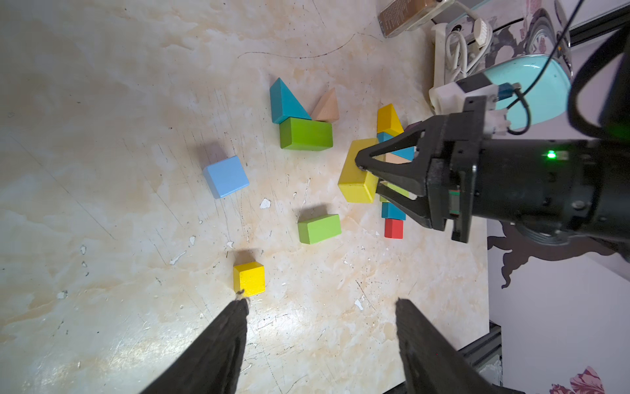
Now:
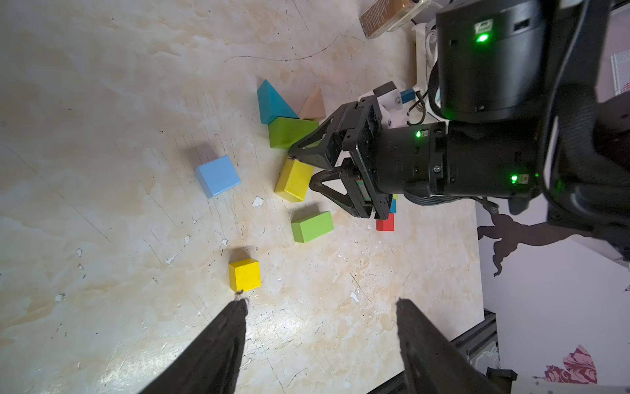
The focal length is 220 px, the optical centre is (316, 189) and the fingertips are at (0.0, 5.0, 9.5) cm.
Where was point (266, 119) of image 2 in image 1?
[278, 118]
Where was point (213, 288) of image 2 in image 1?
[216, 290]
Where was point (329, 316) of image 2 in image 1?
[332, 323]
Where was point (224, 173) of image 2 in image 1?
[233, 174]
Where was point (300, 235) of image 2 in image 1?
[306, 237]
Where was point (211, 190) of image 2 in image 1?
[218, 191]
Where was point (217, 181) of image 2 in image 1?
[225, 182]
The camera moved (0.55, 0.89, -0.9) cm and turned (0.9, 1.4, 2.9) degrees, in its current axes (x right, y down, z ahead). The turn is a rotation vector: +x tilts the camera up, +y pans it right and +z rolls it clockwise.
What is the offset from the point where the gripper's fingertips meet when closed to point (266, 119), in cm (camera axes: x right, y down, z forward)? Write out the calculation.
In image 1: (278, 118)
Lens distortion: small
Without the rotation = (278, 118) rotated by (-0.9, -1.4, -2.9) degrees = (269, 124)
Shift in y = 124 - 119 = 5 px, too small to triangulate
Depth by eye ≈ 26.5 cm
Right of the camera ≈ -6.1 cm
Down from the camera ≈ -7.9 cm
Offset = (right, down, depth) - fingertips = (-6.1, -7.9, 26.5) - (0.0, 5.0, 9.5) = (-6.1, -12.9, 17.0) cm
If I closed now, would that point be between the fingertips? no
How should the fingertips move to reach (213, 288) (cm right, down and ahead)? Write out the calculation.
In image 1: (216, 290)
Lens distortion: small
Without the rotation = (216, 290) rotated by (-0.9, -1.4, -2.9) degrees = (214, 301)
Shift in y = 301 - 288 = 13 px
Pixels from centre = 301 - 189 = 112 px
Depth = (focal length · move down - pixels from centre · move ahead) / shift = (220 · 0.89 - 112 · (-0.9)) / 13 = (195.8 - (-100.8)) / 13 = 296.6 / 13 = 22.8 cm
Right of the camera ≈ -10.8 cm
Down from the camera ≈ 9.6 cm
Offset = (right, down, depth) - fingertips = (-10.8, 9.6, 22.8) - (0.0, 5.0, 9.5) = (-10.8, 4.6, 13.3) cm
If I closed now, would that point be between the fingertips? no
